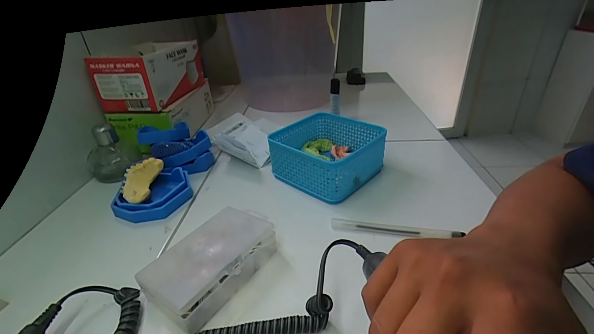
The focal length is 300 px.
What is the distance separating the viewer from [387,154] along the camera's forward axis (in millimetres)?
473

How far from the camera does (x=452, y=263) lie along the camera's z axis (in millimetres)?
147

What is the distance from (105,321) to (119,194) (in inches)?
6.45

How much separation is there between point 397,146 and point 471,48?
1.920 m

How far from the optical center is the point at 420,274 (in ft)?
0.516

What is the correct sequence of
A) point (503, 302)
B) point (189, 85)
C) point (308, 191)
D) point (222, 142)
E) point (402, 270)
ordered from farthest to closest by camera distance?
point (189, 85), point (222, 142), point (308, 191), point (402, 270), point (503, 302)

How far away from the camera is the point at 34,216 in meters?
0.451

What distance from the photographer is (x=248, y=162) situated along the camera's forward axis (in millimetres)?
475

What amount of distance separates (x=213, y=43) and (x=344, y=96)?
397 mm

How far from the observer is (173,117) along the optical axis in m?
0.501

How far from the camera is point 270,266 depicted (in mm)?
305

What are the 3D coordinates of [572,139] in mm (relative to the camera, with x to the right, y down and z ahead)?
(1784, -175, 1921)

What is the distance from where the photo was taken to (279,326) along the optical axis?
0.791 ft

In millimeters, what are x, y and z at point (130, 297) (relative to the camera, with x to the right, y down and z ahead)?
(-148, 116, 263)

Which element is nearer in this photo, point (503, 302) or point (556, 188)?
point (503, 302)

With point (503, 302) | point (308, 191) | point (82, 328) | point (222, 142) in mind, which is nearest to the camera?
point (503, 302)

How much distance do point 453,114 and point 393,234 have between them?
2179 millimetres

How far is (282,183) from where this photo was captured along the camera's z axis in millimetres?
430

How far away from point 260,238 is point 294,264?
0.047 m

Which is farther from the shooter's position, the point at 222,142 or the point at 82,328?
the point at 222,142

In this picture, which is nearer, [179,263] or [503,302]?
[503,302]

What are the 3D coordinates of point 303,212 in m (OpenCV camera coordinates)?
(0.008, 0.057, 0.374)

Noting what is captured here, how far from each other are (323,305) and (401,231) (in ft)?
0.462
